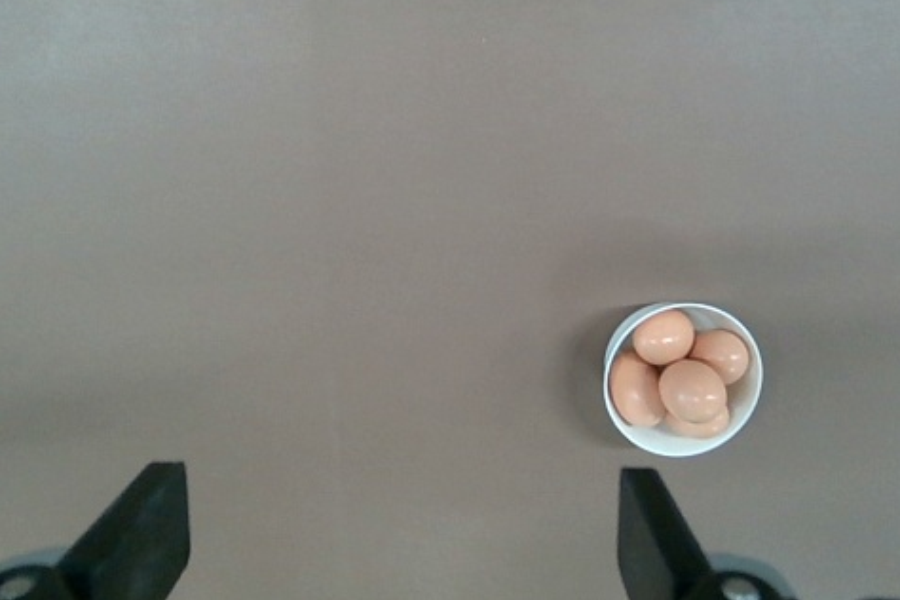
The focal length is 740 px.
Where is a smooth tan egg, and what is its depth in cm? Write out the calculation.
Pixel: (633, 378)
Edge pixels: (628, 351), (641, 426)
Size in the image = √((641 - 628)² + (426 - 351)²) = 76 px
True size ≈ 5.5 cm
Depth = focal length · true size / size in the image = 740 · 5.5 / 76 = 53.6 cm
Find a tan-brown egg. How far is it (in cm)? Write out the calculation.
Pixel: (716, 346)
Edge pixels: (699, 334), (745, 370)
Size in the image = √((745 - 699)² + (370 - 334)²) = 58 px
True size ≈ 4.1 cm
Depth = focal length · true size / size in the image = 740 · 4.1 / 58 = 52.3 cm
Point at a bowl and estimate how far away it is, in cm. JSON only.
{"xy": [654, 439], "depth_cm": 54.3}
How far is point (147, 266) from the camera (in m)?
0.553
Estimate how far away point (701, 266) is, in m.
0.570
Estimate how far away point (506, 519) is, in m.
0.596
